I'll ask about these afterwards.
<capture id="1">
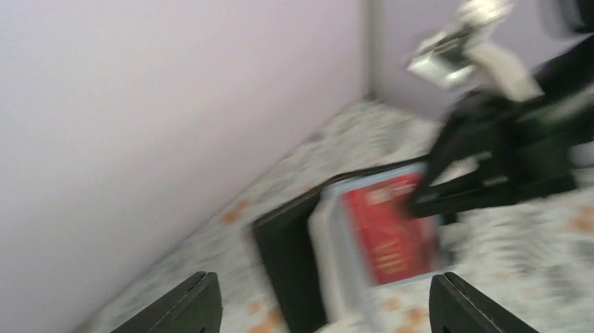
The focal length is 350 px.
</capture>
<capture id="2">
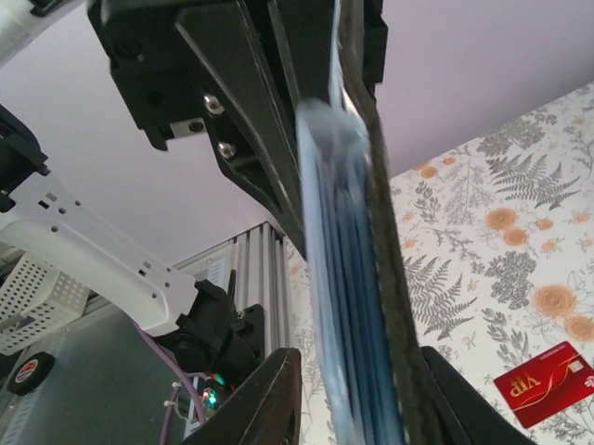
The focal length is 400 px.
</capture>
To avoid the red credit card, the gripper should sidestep left.
